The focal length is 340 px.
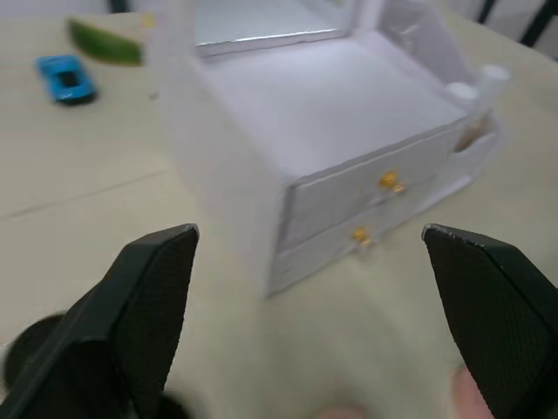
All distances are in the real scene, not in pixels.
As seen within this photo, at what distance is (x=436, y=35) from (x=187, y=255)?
1.133ft

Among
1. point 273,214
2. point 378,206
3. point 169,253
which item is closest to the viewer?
point 169,253

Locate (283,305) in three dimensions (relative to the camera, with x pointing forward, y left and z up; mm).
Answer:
(271, -5, -78)

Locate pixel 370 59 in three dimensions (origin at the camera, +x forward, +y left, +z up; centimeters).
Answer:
(29.6, -8.0, 12.6)

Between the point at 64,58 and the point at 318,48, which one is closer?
the point at 318,48

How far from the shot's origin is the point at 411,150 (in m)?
0.23

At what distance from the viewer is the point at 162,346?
7.3cm

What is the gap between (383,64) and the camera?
29.3cm

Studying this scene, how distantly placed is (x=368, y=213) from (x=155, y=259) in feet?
0.71

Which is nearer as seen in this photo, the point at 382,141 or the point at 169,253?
the point at 169,253

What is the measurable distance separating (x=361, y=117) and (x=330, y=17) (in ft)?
0.38

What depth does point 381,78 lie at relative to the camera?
278 mm

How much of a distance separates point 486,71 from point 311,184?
21.1 centimetres

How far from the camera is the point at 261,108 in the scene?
0.22m

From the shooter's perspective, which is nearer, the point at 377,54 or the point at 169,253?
the point at 169,253

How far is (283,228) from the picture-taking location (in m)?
0.20

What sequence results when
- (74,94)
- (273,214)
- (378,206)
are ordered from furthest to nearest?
(74,94) > (378,206) > (273,214)

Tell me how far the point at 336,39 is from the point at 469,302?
0.29m

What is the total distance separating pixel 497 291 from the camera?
0.225ft

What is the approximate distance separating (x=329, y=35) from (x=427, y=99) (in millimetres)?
106

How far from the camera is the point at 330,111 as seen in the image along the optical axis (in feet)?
0.77

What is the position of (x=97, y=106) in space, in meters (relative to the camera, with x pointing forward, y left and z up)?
(0.393, 0.207, 0.115)

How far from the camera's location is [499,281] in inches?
2.68
